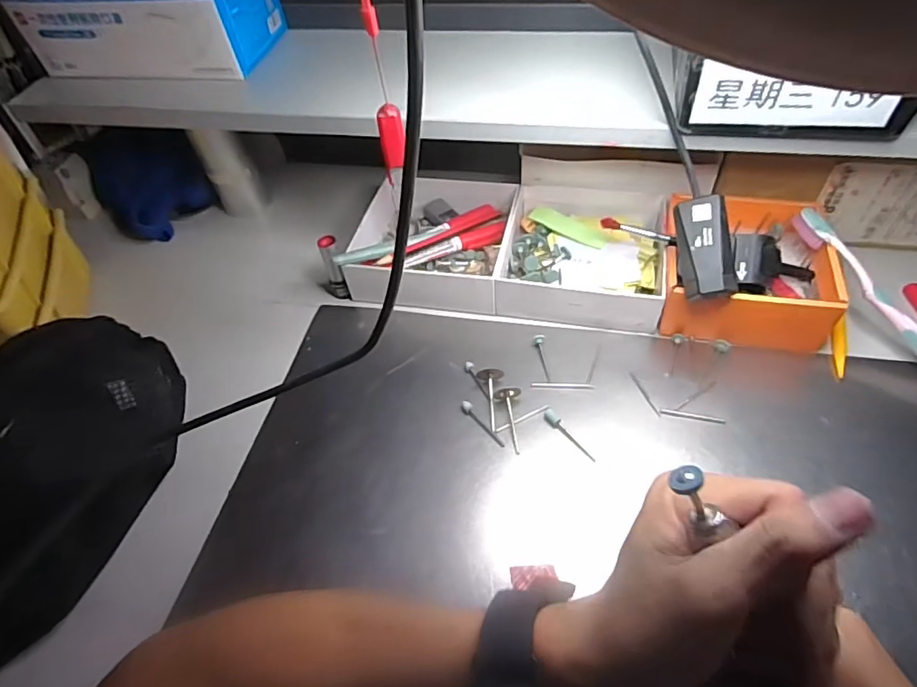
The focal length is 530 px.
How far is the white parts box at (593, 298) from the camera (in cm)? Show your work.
Opposite edges: (497, 260), (664, 260)
True size ≈ 14.3 cm
Size in the image = 664 - 497 = 167 px
Depth = focal length * true size / size in the image = 530 * 14.3 / 167 = 45.4 cm
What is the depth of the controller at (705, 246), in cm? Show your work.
Opposite edges: (697, 197), (710, 298)
True size ≈ 7.0 cm
Size in the image = sqrt((710 - 697)^2 + (298 - 197)^2) = 102 px
Depth = focal length * true size / size in the image = 530 * 7.0 / 102 = 36.4 cm
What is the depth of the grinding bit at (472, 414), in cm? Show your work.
Opposite edges: (461, 402), (504, 446)
True size ≈ 4.4 cm
Size in the image = sqrt((504 - 461)^2 + (446 - 402)^2) = 62 px
Depth = focal length * true size / size in the image = 530 * 4.4 / 62 = 37.6 cm
